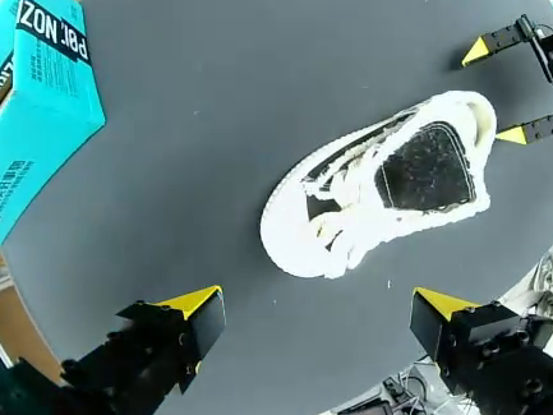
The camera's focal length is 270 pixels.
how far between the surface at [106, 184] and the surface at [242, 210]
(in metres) Approximately 0.166 m.
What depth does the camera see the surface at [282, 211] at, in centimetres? Depth: 22.7 cm.
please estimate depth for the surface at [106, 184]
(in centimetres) Its depth is about 26.6 cm.
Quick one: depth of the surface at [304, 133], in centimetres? 25.3 cm, roughly.
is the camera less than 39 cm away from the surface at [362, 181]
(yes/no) yes
